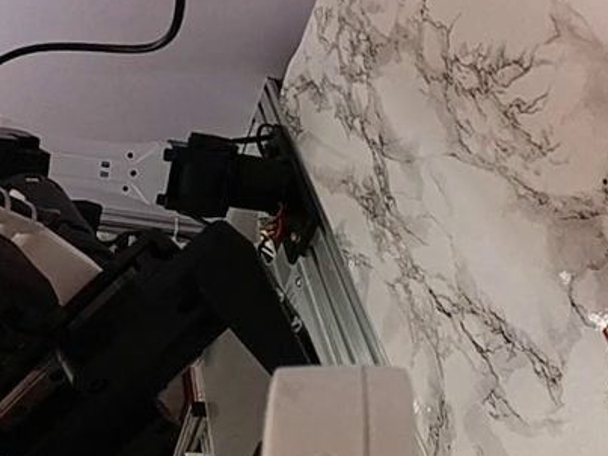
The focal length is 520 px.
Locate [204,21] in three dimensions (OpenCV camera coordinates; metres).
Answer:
(-0.137, -0.278, 0.659)

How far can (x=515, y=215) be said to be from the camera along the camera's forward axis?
0.919 feet

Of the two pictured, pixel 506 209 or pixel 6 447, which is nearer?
pixel 6 447

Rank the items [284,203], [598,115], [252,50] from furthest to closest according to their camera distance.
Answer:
[252,50] > [284,203] > [598,115]

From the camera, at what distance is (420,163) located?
373mm

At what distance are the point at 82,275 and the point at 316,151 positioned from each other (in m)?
0.415

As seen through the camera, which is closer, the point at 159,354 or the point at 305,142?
the point at 159,354

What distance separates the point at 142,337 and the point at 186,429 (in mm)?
831

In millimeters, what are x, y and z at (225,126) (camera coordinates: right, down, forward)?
(-121, -155, 782)

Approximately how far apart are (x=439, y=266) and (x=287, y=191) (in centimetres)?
27.2

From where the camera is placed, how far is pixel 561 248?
0.806 ft

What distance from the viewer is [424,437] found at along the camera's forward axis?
0.328 m

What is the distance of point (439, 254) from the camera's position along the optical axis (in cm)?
34.0

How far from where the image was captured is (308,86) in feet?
1.951

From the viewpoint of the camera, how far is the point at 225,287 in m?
0.149

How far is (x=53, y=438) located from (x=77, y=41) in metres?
0.619

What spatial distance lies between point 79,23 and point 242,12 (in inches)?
8.83

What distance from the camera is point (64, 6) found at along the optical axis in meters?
0.596

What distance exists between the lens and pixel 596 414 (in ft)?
0.689

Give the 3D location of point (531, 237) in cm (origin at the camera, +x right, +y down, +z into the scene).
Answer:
(12.5, 0.7, 26.7)

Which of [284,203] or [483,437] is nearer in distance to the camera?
[483,437]

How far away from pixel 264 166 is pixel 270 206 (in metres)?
0.044

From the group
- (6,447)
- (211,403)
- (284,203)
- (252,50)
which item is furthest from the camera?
(211,403)
